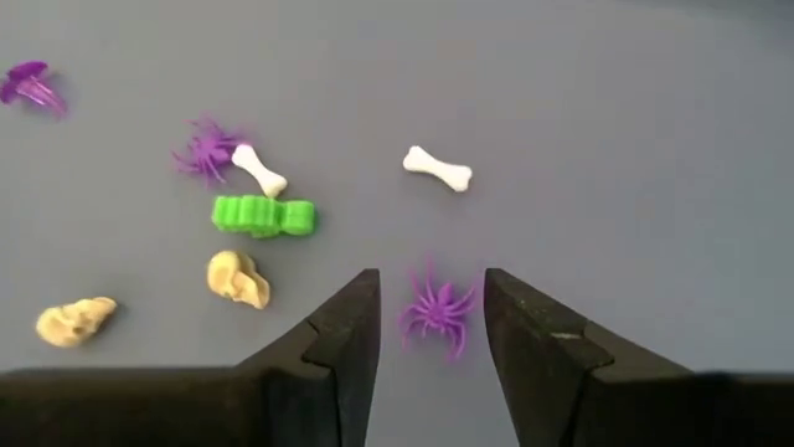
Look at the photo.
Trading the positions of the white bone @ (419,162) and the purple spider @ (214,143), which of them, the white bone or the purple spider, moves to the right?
the purple spider
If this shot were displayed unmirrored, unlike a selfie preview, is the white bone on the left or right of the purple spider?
right
